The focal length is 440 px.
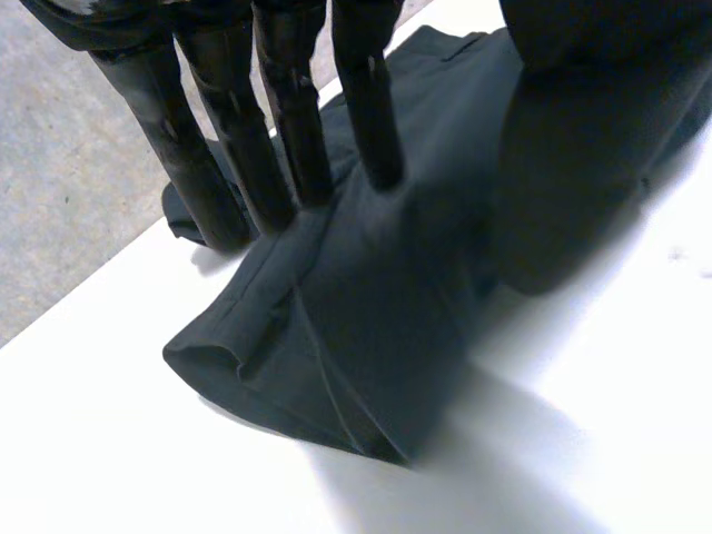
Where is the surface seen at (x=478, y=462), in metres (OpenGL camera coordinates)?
(0.047, -0.075, -0.169)

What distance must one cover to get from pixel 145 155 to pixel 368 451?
2.028 feet

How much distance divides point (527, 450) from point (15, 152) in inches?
27.13

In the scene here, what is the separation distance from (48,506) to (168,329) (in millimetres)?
138

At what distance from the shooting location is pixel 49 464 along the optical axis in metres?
0.300

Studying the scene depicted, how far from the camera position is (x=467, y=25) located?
0.596 metres

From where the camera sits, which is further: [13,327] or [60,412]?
[13,327]

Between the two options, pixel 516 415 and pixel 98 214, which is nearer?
pixel 516 415

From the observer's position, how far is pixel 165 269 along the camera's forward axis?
475 mm

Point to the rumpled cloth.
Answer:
(335, 368)

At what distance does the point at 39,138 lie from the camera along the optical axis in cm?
57.8

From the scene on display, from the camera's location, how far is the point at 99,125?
24.08 inches

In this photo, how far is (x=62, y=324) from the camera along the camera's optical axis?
0.517 m

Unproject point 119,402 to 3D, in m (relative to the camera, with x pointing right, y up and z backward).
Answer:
(-0.172, -0.095, -0.314)

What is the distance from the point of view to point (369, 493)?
179 mm

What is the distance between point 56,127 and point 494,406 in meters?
0.664

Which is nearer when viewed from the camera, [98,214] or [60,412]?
[60,412]

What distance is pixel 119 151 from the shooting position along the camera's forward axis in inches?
24.91
